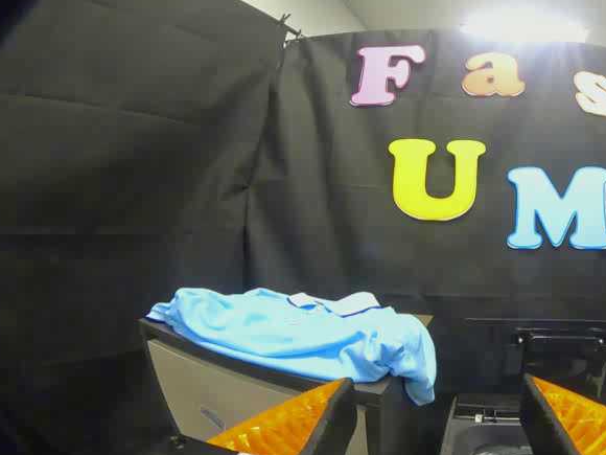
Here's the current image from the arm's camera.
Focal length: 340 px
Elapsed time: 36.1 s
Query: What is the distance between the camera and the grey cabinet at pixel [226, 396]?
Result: 38.7 centimeters
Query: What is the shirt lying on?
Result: It is lying on top of a grey cabinet with a dark top edge.
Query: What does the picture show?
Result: A light blue collared shirt lies on a grey and black cabinet in front of a black curtain with colourful letters, with orange gripper fingers at the bottom edge.
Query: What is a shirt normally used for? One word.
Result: Wearing
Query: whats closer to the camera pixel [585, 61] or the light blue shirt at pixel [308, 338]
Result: The light blue shirt at pixel [308, 338]
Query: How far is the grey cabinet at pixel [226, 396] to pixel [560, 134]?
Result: 120.0 centimeters
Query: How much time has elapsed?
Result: 36.1 seconds
